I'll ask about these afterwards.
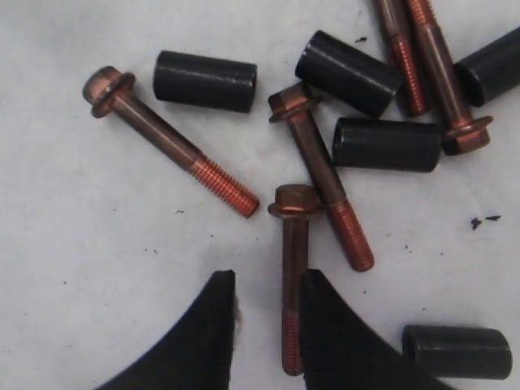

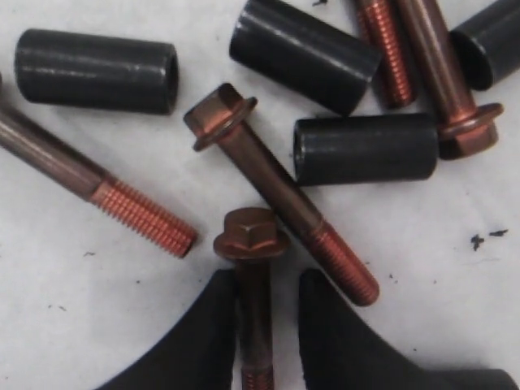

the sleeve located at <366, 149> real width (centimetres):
1.8
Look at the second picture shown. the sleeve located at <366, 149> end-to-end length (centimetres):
3.8
